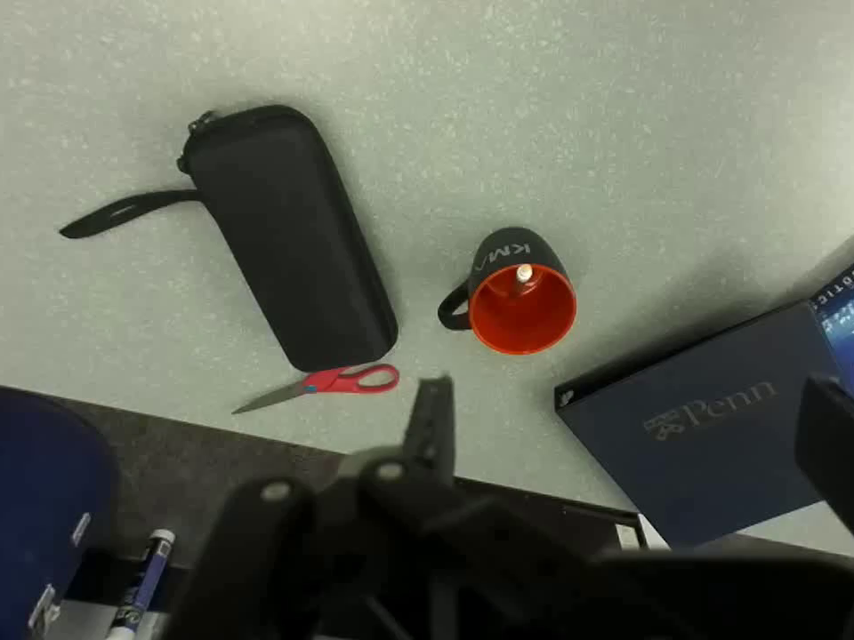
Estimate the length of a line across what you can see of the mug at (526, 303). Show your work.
Physical size ~ 9.9 cm
Endpoints: (471, 268), (568, 330)
Size in pixels = sqrt((568 - 471)**2 + (330 - 268)**2) = 115 px
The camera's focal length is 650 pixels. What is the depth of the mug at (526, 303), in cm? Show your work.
Distance = focal length * physical size / size in pixels = 650 * 9.9 / 115 = 56.0 cm
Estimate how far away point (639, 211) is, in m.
0.587
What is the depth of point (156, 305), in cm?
60.5
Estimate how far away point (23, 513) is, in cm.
140.0
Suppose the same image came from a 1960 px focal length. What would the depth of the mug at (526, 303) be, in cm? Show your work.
Distance = focal length * physical size / size in pixels = 1960 * 9.9 / 115 = 168.7 cm
